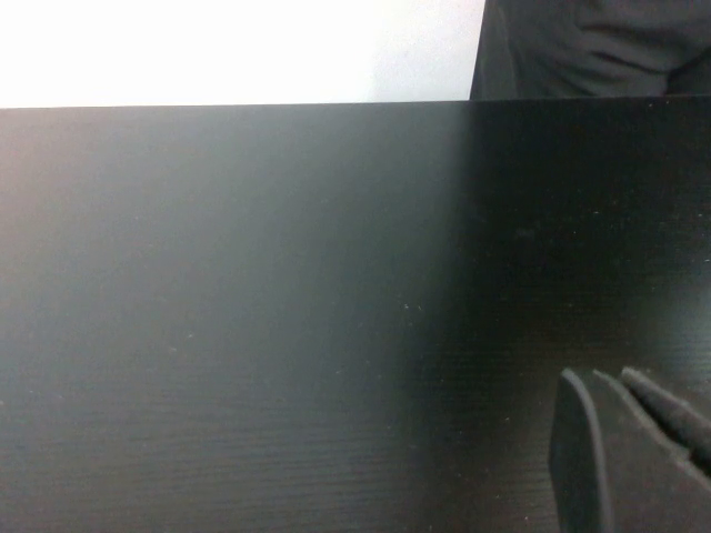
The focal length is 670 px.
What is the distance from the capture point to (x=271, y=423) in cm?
35.9

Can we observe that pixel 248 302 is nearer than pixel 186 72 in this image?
Yes

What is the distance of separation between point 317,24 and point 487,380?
0.50m

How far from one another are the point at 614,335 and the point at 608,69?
12.79 inches

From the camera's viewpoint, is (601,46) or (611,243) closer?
(611,243)

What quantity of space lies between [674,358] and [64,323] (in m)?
0.36

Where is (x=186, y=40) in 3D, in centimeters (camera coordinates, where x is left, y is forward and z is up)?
(16.8, 68.8, 24.0)

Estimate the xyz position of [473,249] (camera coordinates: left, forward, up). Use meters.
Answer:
(-0.080, 0.437, 0.017)

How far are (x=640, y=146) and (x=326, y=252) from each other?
26.1cm

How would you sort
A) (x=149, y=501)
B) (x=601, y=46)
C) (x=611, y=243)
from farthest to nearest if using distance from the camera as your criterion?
1. (x=601, y=46)
2. (x=611, y=243)
3. (x=149, y=501)

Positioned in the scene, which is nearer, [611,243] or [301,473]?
[301,473]

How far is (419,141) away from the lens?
523 mm

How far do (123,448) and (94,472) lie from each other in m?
0.02

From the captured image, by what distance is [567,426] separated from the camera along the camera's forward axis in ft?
0.34

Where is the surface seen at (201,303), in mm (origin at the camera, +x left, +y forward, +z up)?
(93, 419, -18)

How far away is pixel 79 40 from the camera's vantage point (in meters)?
0.66

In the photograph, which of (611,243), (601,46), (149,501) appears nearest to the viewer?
(149,501)

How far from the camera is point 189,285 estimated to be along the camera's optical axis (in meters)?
0.43

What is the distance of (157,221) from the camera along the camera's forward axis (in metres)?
0.48

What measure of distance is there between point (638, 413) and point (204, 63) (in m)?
0.70

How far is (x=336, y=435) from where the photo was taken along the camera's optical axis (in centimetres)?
35.1

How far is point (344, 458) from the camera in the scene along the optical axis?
343 millimetres

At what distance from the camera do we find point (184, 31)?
2.237 ft
